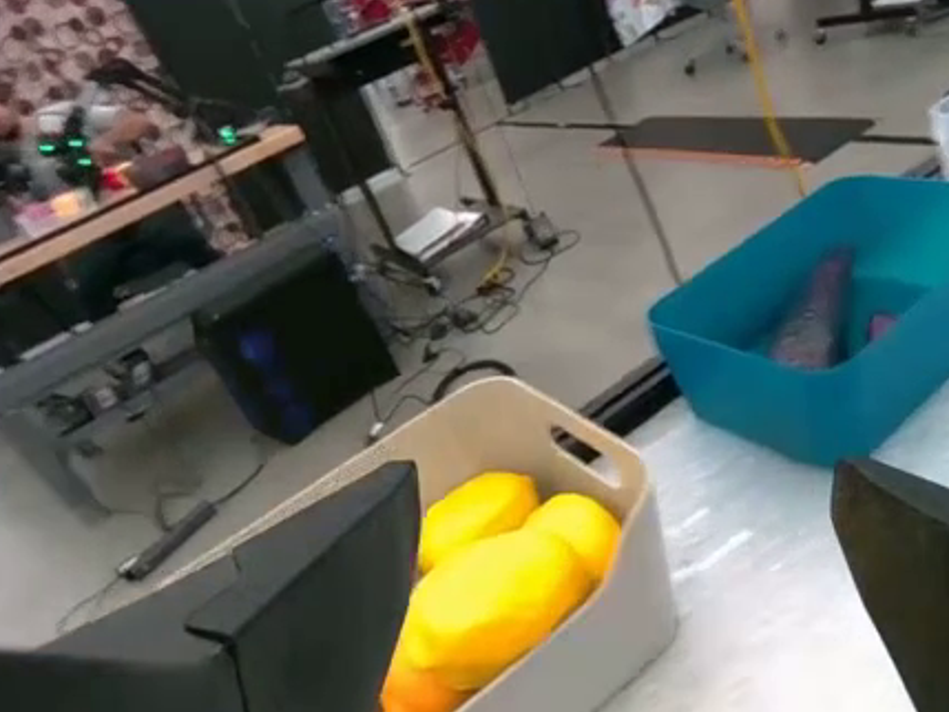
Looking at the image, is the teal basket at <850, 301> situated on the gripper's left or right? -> Should be right.
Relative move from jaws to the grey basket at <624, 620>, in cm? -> It's 1.5 centimetres right, 12.4 centimetres down and 12.5 centimetres forward.
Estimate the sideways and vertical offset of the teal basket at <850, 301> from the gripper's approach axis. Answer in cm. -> To center the teal basket at <850, 301> on the tool axis, the gripper moves 16.8 centimetres right and 5.2 centimetres down.
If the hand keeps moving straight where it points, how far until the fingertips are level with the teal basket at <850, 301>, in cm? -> About 32.9 centimetres along the axis.
